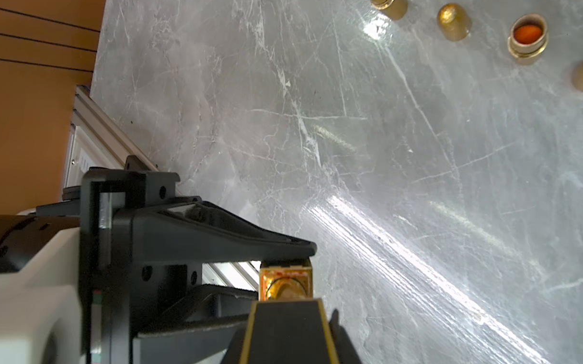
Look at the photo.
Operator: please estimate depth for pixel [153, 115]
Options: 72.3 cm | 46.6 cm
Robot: 46.6 cm
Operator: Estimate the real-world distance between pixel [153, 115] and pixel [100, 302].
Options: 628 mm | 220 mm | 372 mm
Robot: 372 mm
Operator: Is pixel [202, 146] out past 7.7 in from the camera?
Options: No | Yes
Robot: Yes
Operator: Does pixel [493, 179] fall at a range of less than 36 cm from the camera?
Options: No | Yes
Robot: Yes
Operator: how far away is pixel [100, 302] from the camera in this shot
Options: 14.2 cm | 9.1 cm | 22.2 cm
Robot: 14.2 cm
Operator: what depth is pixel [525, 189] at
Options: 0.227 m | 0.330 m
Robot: 0.227 m
